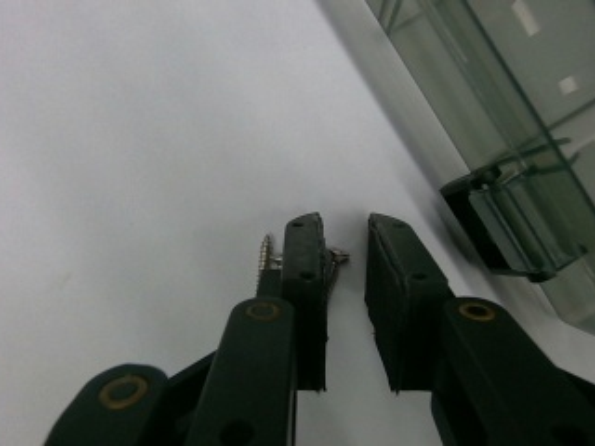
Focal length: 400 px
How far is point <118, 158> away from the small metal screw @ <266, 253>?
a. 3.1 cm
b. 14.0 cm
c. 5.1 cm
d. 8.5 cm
c
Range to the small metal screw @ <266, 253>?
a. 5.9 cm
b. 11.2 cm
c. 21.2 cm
b
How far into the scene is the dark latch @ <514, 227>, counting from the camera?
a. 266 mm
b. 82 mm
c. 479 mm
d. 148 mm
b
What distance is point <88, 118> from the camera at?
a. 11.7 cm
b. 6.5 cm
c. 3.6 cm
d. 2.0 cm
a
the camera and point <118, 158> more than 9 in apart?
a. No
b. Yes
a
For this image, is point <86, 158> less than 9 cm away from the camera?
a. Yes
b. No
b
